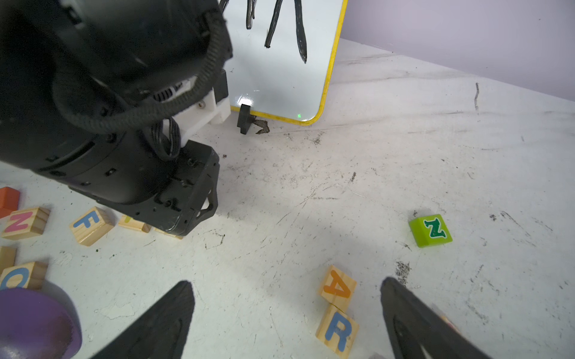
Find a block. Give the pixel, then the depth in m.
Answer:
(338,287), 0.202 m

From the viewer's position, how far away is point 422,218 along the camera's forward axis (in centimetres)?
23.0

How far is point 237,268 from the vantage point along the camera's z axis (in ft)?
0.731

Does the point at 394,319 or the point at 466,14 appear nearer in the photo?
the point at 394,319

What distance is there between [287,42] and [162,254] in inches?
11.39

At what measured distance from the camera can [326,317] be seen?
191 millimetres

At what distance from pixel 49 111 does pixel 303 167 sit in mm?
237

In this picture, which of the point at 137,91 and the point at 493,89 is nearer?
the point at 137,91

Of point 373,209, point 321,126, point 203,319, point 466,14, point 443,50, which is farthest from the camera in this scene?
point 443,50

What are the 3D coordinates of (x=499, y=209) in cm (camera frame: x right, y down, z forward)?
(27.5, 4.1, 25.6)

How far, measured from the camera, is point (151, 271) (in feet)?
0.726

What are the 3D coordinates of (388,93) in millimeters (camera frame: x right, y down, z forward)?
(183, -134, 353)

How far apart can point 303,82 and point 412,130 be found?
0.187 m

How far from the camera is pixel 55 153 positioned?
9.0 centimetres

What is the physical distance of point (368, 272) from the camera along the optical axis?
0.727ft

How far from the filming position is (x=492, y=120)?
0.325 meters

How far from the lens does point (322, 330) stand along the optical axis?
0.186m

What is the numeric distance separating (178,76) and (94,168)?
0.226 ft
